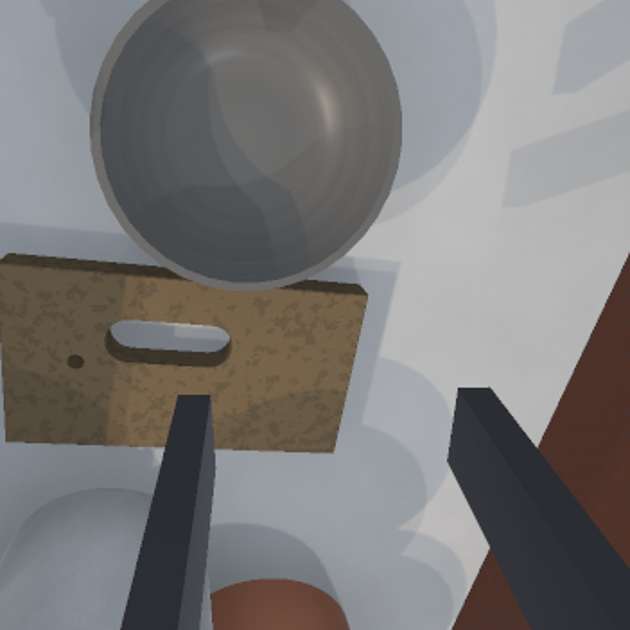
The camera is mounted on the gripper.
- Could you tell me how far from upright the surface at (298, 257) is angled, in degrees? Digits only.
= 21
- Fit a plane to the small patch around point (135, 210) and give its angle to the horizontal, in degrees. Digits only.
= 70
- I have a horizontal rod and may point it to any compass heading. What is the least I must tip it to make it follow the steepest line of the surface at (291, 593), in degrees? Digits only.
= 88
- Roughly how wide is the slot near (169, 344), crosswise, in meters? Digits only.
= 0.02
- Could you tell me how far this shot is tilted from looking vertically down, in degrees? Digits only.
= 27
